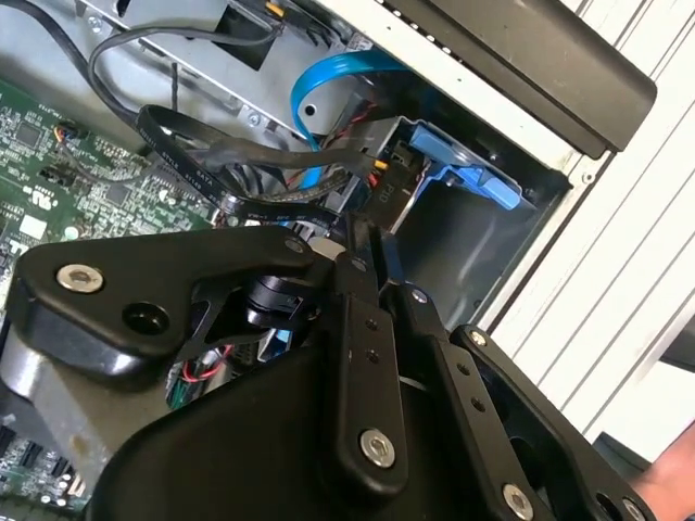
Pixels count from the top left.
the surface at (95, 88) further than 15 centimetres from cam yes
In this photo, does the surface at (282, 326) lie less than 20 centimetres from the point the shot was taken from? yes
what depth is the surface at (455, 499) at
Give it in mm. about 70 millimetres
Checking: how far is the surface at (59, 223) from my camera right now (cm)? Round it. about 28 centimetres
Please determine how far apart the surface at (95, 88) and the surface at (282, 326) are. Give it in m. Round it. about 0.24 metres
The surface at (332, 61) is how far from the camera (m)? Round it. about 0.14 metres
